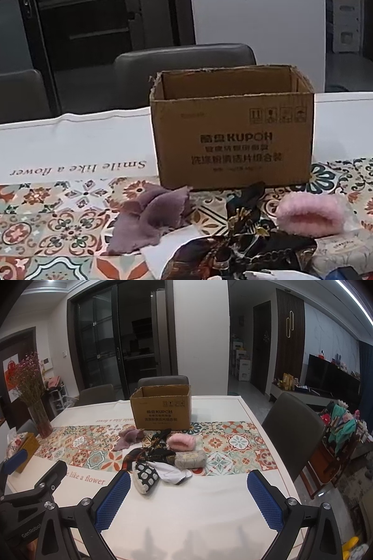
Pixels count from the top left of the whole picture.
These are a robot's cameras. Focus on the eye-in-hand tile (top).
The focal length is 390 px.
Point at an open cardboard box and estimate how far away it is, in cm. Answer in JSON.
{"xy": [231, 128], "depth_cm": 53.5}
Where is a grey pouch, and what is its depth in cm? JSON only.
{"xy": [347, 255], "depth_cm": 39.5}
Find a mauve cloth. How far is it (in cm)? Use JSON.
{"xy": [151, 218], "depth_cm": 51.5}
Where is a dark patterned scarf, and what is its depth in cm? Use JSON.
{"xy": [230, 251], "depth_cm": 43.2}
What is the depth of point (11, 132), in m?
0.898
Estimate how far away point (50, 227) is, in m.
0.566
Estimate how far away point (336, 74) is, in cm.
303.2
